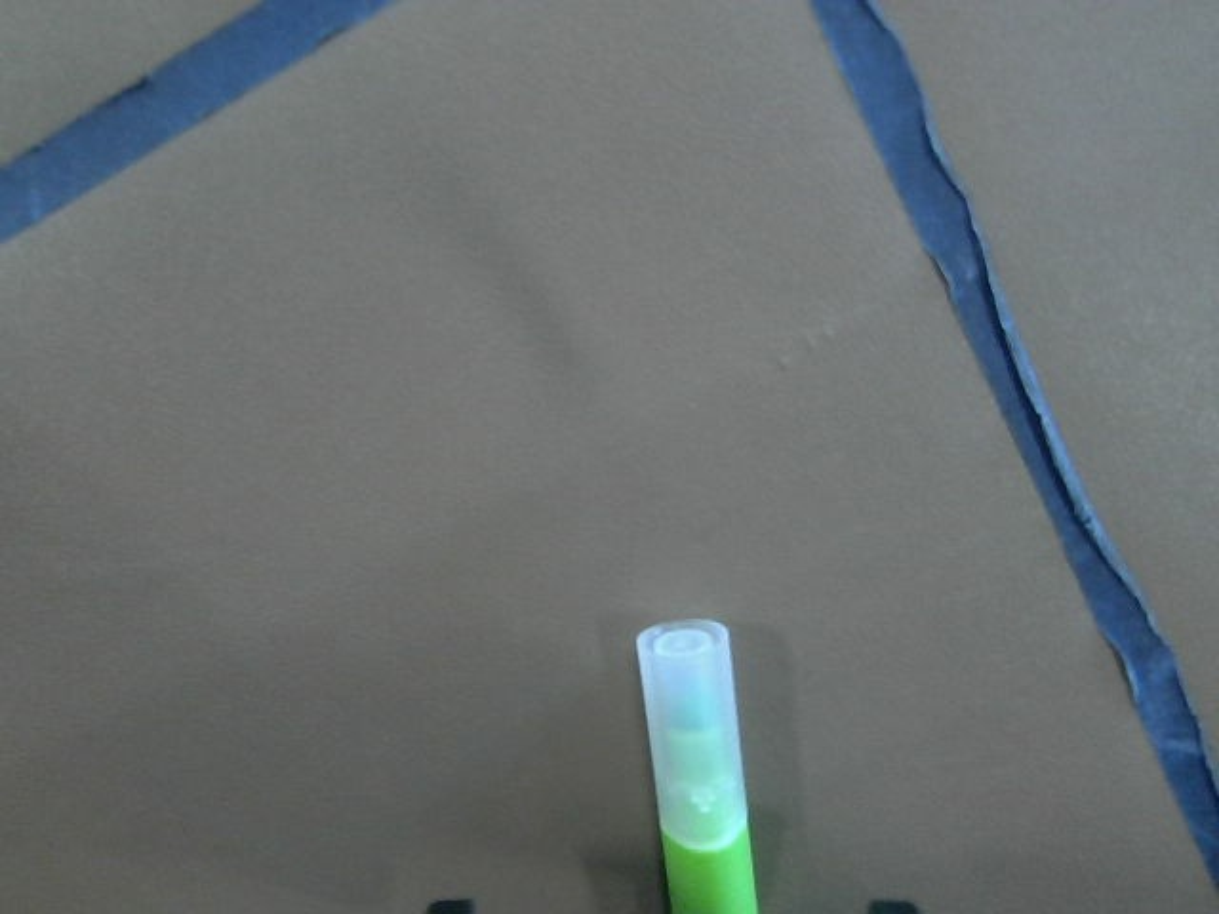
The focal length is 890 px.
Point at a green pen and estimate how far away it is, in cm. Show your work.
Position in the image: (682, 655)
Edge pixels: (654, 773), (741, 764)
Size in pixels = sqrt((741 - 654)^2 + (773 - 764)^2) = 87 px
Physical size ≈ 1.5 cm
Depth = focal length * physical size / size in pixels = 890 * 1.5 / 87 = 15.3 cm
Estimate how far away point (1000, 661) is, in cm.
15.9
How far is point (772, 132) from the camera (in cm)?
14.0
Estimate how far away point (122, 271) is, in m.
0.14
